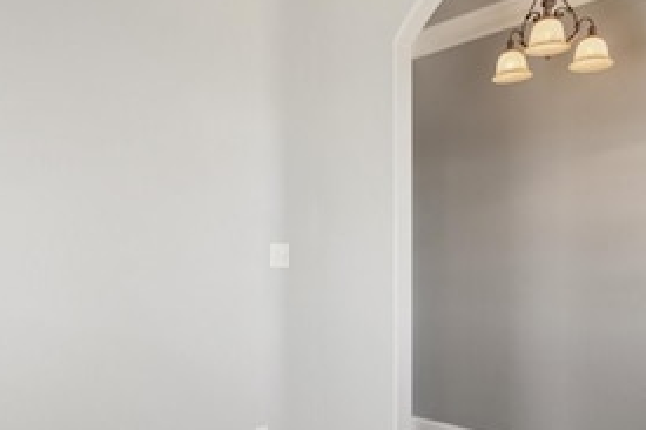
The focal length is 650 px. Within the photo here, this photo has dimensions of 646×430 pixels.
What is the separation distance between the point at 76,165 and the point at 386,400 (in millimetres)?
1659

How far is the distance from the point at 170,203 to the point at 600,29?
8.99 ft

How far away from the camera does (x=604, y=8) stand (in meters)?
3.97

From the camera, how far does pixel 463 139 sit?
4614 mm

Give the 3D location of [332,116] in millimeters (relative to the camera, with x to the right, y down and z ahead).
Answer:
(32, -468, 3219)

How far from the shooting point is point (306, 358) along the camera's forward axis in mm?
3178

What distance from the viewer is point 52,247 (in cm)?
237

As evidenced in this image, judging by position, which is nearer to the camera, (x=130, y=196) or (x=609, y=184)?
(x=130, y=196)

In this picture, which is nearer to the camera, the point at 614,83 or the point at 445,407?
the point at 614,83

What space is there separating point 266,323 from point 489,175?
2.06 meters

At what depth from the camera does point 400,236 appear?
2940 mm

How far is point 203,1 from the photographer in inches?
115

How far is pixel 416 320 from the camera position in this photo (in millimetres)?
4871

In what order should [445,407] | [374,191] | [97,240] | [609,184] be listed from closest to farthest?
[97,240], [374,191], [609,184], [445,407]

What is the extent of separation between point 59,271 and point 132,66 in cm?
89

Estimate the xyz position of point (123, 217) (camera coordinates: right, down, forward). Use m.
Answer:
(-0.82, 0.01, 2.59)

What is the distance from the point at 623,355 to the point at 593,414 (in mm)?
389

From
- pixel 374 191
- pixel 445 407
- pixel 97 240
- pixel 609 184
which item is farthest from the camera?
pixel 445 407

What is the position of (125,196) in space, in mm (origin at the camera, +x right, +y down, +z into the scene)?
(-809, -71, 2601)

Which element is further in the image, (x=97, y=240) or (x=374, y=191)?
(x=374, y=191)

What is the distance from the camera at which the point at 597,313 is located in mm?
3852

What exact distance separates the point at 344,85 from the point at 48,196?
1482 mm

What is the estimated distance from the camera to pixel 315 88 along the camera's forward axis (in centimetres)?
329
